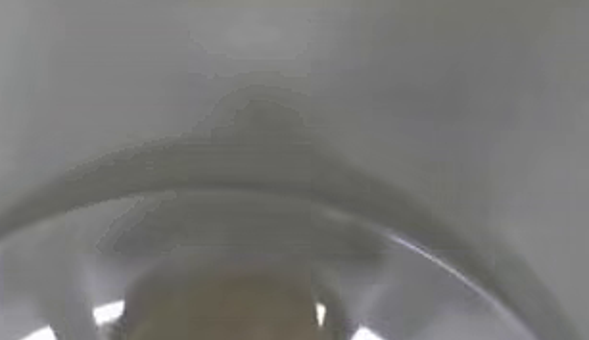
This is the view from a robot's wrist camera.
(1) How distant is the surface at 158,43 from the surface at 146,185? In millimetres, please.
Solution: ~55 mm.
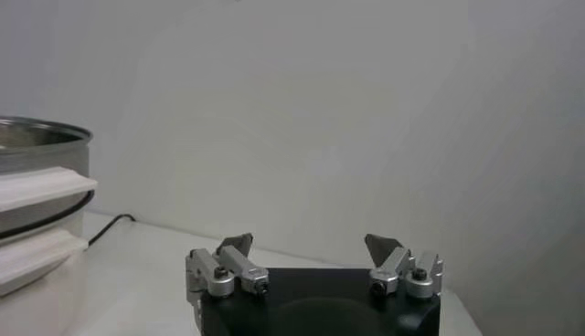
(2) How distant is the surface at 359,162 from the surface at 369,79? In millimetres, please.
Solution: ~144 mm.
